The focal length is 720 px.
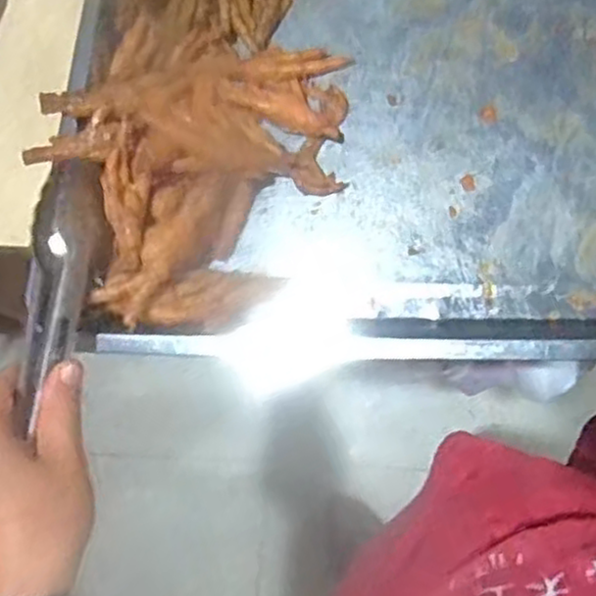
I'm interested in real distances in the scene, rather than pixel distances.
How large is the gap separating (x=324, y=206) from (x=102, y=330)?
176mm

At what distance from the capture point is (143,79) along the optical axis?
1.766ft

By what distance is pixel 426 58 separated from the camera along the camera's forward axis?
0.558m

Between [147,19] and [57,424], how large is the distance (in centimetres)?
30.0

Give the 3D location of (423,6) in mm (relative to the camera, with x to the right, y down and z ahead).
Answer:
(106, -247, 564)

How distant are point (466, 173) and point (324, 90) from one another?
130 millimetres

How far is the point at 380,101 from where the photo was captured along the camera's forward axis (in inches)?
21.84

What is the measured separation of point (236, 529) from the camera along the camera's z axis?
1.422 m

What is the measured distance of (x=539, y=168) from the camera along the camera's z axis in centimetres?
52.8

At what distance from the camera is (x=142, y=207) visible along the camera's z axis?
19.61 inches

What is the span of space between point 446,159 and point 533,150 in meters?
0.069

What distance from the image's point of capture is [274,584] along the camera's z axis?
1.389 meters

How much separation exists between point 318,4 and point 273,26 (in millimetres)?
45

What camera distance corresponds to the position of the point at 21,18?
2.008 ft

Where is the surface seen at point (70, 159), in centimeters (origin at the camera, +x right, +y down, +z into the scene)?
(-15.6, -10.0, 50.8)

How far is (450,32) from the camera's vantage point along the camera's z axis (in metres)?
0.557

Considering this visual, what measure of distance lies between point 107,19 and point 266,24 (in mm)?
124

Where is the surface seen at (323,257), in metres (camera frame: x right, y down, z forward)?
(0.021, -0.034, 0.545)
